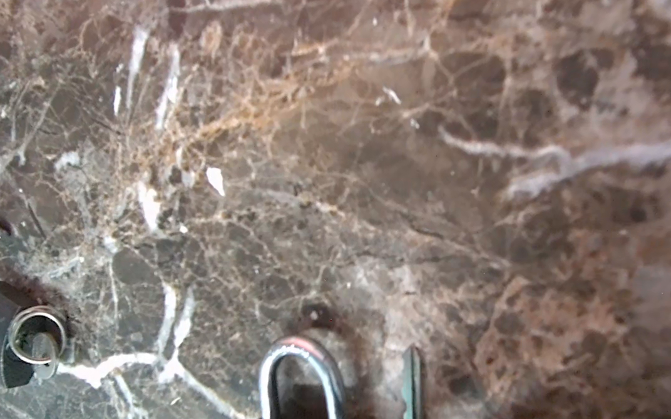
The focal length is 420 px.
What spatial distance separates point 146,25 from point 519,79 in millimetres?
115

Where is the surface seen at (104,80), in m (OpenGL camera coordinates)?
(-0.073, 0.038, -0.157)

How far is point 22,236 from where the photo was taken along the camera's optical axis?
0.193 m

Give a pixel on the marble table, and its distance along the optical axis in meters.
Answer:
[623, 152], 0.070 meters

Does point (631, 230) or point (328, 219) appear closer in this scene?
point (631, 230)

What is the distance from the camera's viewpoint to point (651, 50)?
68mm

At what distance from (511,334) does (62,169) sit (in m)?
0.167

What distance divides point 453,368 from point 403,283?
0.070 ft

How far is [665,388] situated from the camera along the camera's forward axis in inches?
2.58

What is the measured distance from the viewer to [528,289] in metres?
0.080

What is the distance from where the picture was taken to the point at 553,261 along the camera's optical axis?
0.252ft

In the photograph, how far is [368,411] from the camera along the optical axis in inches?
4.00

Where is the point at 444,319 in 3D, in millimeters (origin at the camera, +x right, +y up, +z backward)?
(25, -23, -90)

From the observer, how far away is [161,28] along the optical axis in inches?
5.53

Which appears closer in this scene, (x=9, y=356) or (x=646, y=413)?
(x=646, y=413)

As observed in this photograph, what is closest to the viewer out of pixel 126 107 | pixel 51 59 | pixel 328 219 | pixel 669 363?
pixel 669 363

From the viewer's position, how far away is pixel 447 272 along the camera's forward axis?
0.090 m
